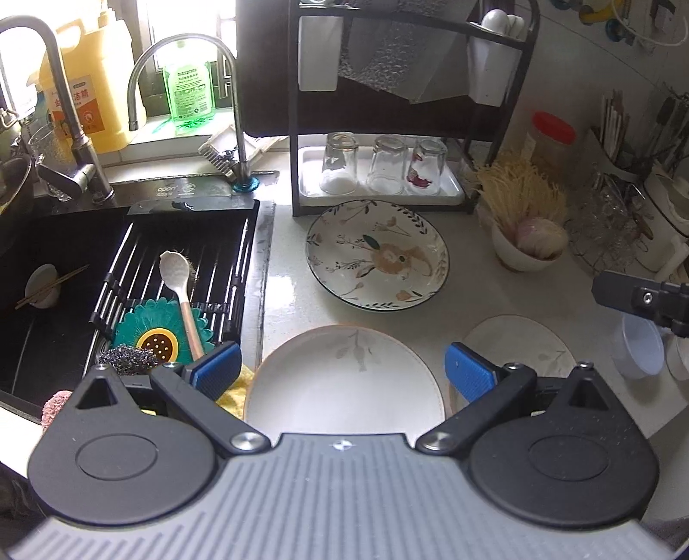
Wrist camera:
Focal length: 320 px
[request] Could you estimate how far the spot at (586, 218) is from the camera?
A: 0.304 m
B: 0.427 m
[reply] B
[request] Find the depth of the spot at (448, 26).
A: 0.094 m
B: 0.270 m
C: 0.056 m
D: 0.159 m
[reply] B
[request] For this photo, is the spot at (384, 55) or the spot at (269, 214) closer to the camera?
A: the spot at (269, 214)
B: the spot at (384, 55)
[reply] B
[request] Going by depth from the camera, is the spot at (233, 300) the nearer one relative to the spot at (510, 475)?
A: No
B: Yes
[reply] A
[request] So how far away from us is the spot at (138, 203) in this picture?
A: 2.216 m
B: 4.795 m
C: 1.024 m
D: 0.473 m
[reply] D
